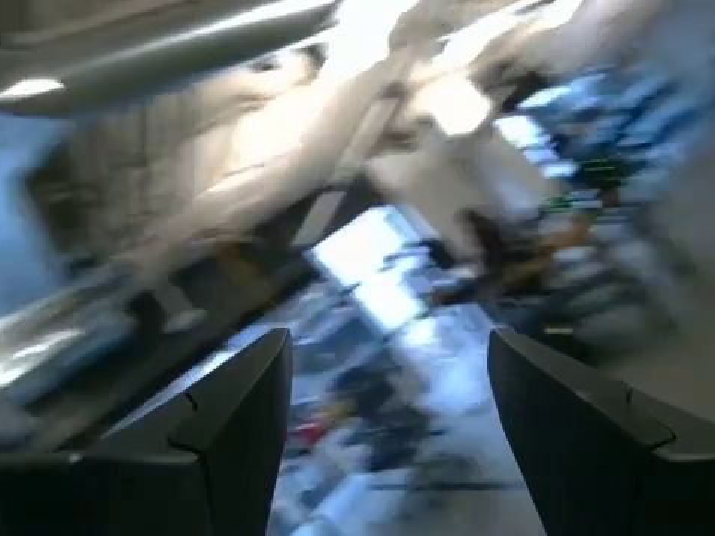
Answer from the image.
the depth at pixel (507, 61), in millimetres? 3646 mm
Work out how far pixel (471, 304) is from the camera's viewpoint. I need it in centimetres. 364.6 cm
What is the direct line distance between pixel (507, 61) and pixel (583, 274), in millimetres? 1690 mm
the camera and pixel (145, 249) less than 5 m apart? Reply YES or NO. YES
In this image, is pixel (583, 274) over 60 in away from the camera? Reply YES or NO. YES
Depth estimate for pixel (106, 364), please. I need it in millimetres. 3797 mm
